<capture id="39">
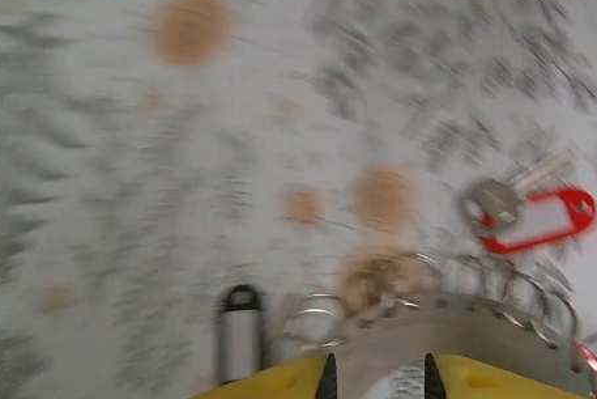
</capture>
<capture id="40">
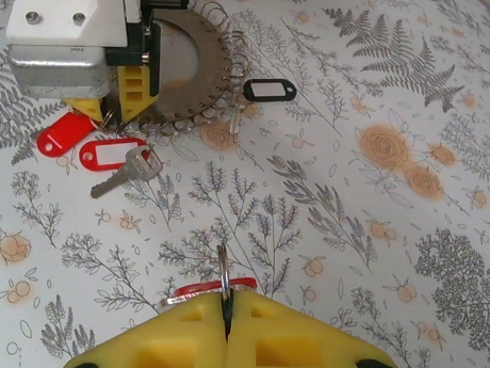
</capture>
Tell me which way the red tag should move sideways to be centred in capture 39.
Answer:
Left
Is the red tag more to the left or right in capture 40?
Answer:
Left
